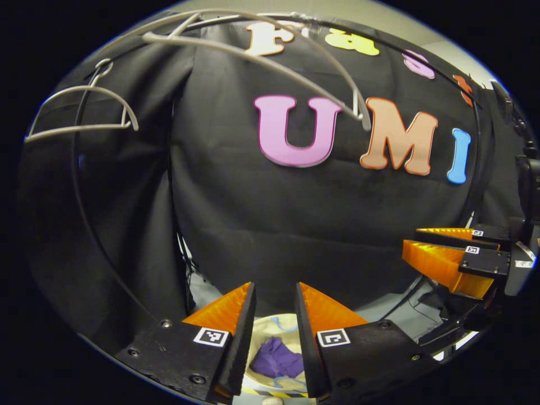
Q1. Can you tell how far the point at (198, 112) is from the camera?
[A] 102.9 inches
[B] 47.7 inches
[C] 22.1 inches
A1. C

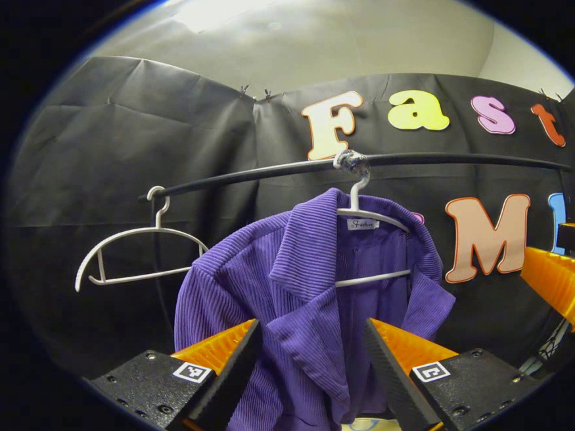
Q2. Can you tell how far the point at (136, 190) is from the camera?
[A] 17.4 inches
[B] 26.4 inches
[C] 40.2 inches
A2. A

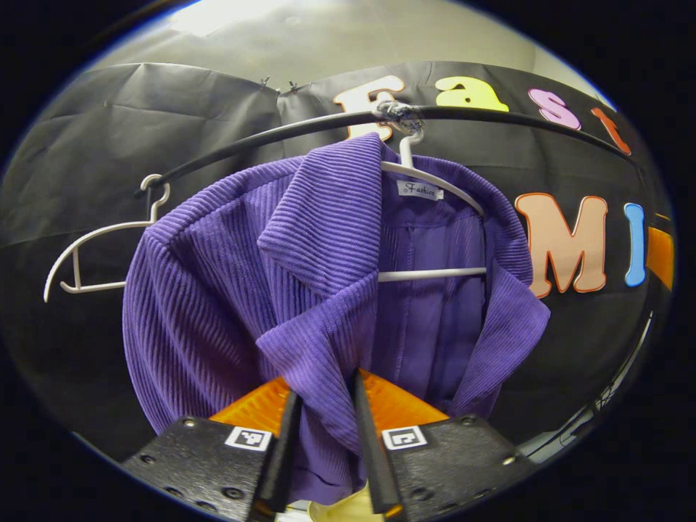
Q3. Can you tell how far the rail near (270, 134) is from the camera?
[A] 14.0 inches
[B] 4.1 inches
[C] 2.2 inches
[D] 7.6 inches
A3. D

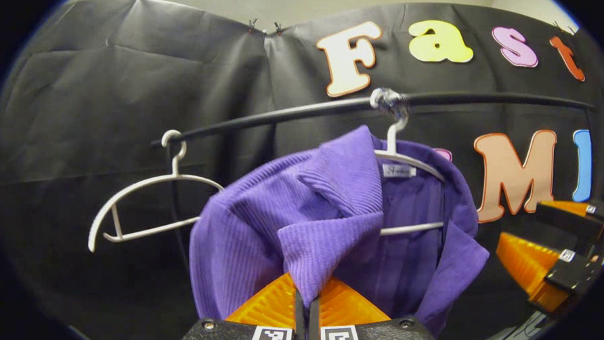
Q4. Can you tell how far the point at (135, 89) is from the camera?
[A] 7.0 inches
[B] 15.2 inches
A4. B

